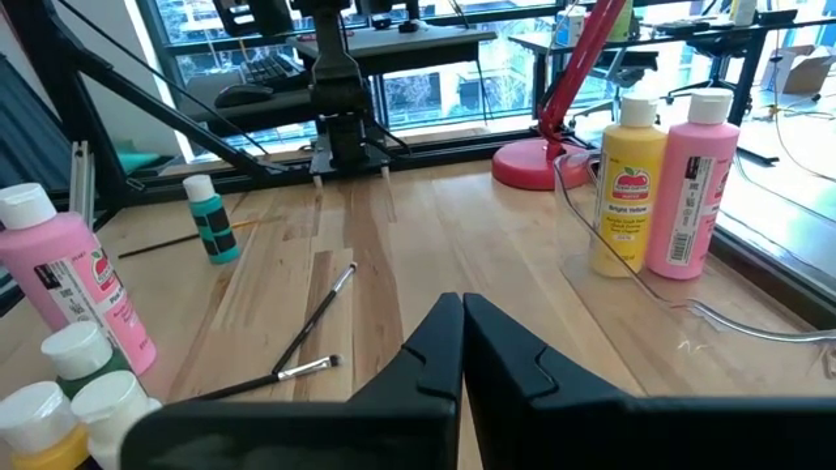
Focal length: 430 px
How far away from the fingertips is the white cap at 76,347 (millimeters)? It's 241 millimeters.
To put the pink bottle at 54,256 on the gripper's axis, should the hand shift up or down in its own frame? The gripper should go down.
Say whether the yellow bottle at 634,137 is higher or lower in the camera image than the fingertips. The yellow bottle at 634,137 is higher in the camera image.
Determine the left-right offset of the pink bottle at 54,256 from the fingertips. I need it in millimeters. Close to 259 millimeters to the left.
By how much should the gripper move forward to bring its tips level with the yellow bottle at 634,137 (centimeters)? 24.7 centimeters ahead.
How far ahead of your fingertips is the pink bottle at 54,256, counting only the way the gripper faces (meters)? Approximately 0.160 meters.
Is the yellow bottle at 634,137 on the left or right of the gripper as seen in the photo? Confirmed: right.
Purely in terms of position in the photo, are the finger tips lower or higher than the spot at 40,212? In the photo, the finger tips appear lower than the spot at 40,212.
